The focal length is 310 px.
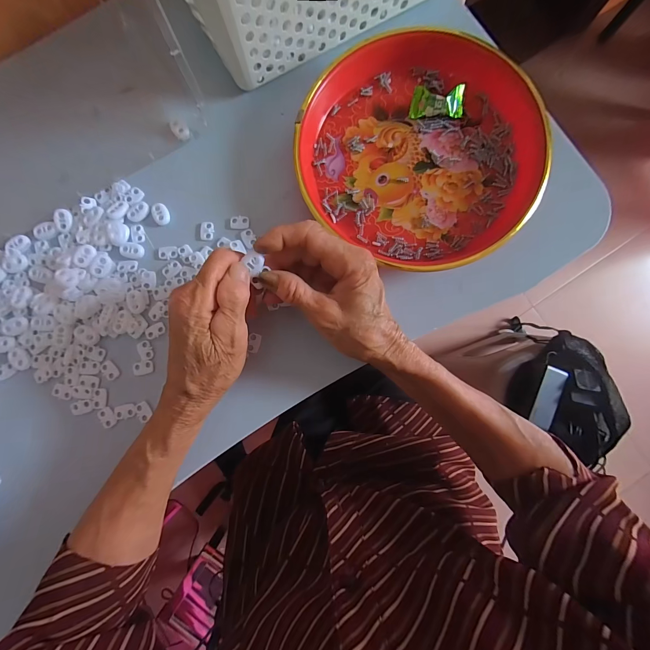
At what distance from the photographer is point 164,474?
0.237m

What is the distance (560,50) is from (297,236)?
1.849 metres

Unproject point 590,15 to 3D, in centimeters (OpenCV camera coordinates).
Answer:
(100.2, -116.8, 116.4)

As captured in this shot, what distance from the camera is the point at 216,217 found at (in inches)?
11.87

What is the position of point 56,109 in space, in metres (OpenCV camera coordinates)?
(-0.267, -0.215, 0.307)

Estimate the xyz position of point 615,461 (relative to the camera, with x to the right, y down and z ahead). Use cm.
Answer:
(98.6, 46.4, 104.8)

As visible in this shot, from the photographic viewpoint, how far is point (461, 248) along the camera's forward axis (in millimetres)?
287

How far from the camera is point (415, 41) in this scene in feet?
0.946

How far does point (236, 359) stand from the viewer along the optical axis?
0.223m

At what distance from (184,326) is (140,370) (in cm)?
11.9

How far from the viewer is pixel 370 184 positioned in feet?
0.974

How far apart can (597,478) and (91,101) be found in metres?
0.579

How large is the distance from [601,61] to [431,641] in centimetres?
193.5

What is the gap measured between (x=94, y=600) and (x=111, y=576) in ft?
0.056

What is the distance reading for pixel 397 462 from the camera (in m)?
0.380

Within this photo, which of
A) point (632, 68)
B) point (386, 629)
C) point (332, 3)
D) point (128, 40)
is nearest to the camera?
point (386, 629)

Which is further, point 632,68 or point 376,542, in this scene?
point 632,68

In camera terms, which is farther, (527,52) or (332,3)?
(527,52)

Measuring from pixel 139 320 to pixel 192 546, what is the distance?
956 millimetres

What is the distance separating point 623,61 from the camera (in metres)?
1.191

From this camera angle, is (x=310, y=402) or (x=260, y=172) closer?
(x=260, y=172)

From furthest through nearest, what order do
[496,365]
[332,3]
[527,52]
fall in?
[527,52] → [496,365] → [332,3]

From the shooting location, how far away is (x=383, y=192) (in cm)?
29.5
